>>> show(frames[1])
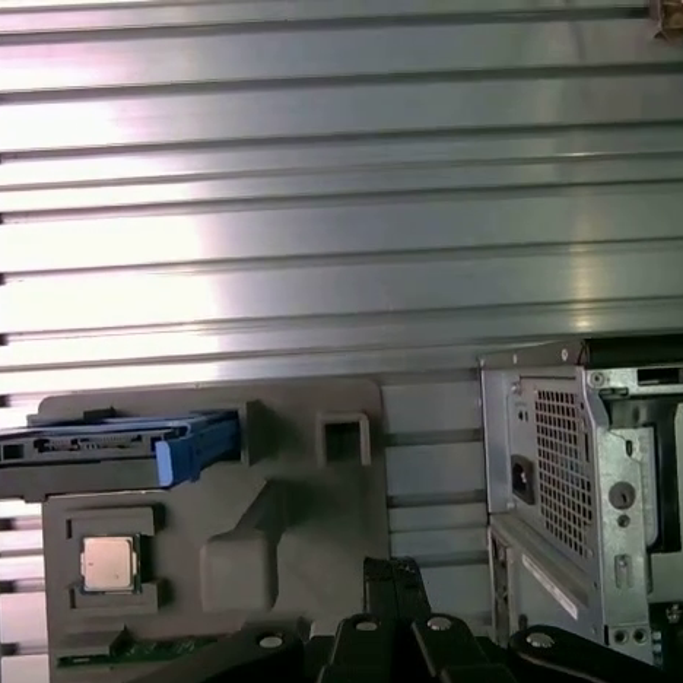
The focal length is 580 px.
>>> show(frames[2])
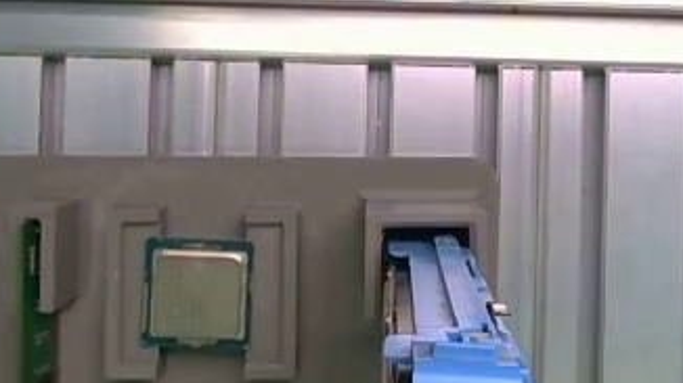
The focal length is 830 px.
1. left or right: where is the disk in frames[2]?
right
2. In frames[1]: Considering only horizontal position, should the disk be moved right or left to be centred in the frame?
right
